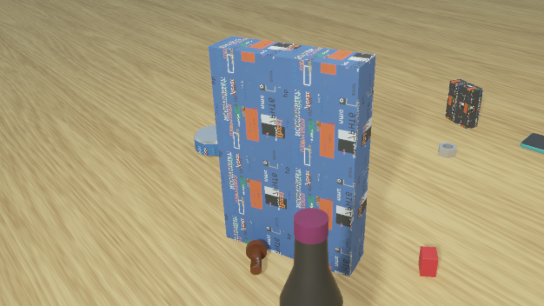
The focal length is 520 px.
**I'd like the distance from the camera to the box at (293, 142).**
66.7 centimetres.

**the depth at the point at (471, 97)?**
108.8 centimetres.

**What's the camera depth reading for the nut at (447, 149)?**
100.4 centimetres.

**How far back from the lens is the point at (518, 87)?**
133.1 centimetres.

